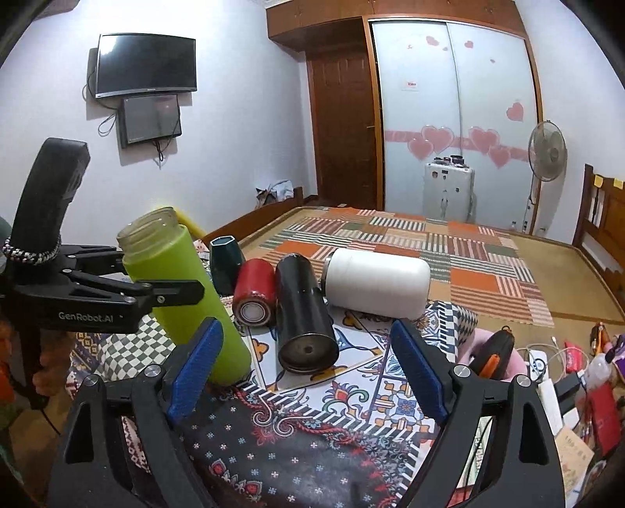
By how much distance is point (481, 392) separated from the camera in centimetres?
5.7

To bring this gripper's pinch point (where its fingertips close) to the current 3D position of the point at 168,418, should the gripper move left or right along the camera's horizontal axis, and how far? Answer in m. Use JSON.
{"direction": "left", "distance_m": 0.045}

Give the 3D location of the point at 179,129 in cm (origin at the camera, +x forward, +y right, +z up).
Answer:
(118.5, -77.9, 80.2)

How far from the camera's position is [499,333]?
13.72 inches

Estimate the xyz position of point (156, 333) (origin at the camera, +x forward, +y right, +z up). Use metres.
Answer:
(0.314, -0.235, -0.116)

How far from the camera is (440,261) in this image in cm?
79.7

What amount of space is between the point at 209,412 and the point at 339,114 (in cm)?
294.4

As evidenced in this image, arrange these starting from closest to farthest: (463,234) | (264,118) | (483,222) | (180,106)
(463,234) → (180,106) → (483,222) → (264,118)

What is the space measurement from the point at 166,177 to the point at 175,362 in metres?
1.550

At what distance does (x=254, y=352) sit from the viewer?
28.0 cm

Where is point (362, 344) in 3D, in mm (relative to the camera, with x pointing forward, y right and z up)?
(279, 69, -105)

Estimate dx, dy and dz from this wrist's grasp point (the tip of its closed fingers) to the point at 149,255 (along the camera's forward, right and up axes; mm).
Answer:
(11, -108, 39)

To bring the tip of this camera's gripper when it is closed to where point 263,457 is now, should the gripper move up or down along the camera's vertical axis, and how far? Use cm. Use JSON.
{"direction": "down", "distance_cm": 13.6}

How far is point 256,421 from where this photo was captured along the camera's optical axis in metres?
0.191

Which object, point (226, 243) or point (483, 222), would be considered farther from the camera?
point (483, 222)

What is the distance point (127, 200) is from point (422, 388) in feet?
4.868

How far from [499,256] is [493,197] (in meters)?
1.225

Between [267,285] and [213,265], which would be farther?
[213,265]

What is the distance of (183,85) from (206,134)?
1.434ft

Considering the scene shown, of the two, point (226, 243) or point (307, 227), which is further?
point (307, 227)

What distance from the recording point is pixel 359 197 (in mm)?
2808

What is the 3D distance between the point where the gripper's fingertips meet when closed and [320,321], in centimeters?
11.7

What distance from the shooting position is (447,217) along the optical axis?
1544 mm

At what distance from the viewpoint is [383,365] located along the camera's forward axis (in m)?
0.245

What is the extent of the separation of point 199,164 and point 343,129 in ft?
5.838

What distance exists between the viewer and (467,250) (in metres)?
0.852

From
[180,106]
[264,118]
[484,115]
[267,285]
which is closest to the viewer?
[267,285]
